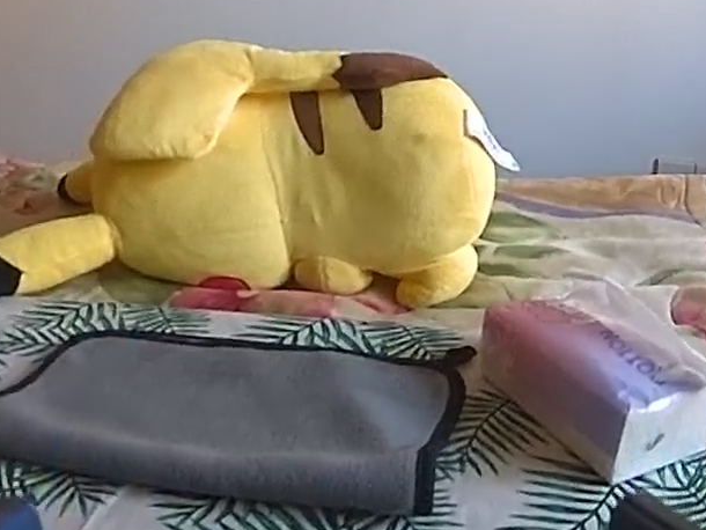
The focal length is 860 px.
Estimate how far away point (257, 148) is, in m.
0.770
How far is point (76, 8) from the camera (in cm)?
181.1
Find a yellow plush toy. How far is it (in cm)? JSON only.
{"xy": [257, 167], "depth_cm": 76.8}
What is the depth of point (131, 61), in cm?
184.0
